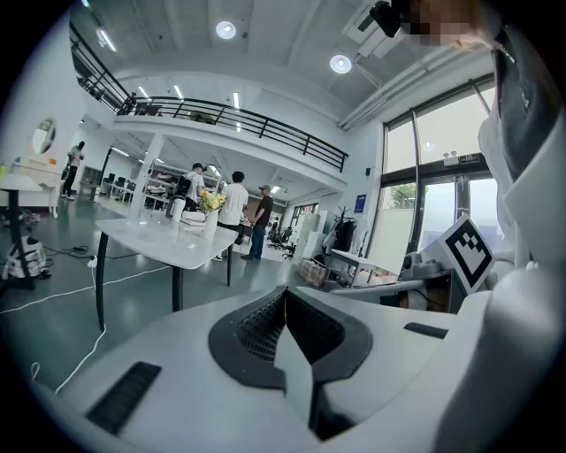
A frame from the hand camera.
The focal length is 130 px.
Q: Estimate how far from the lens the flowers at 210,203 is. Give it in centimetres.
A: Maybe 78 centimetres.
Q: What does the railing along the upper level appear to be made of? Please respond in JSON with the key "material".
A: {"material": "metal"}
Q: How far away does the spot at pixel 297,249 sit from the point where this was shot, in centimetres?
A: Looks like 473 centimetres.
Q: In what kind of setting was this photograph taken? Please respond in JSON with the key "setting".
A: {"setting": "a spacious indoor workspace with a high ceiling"}
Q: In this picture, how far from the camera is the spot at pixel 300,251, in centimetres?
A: It's about 451 centimetres away.
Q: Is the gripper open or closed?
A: It appears closed.
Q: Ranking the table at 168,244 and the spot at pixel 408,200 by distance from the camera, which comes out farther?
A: That's the spot at pixel 408,200.
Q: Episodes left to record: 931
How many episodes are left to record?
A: 931 episodes
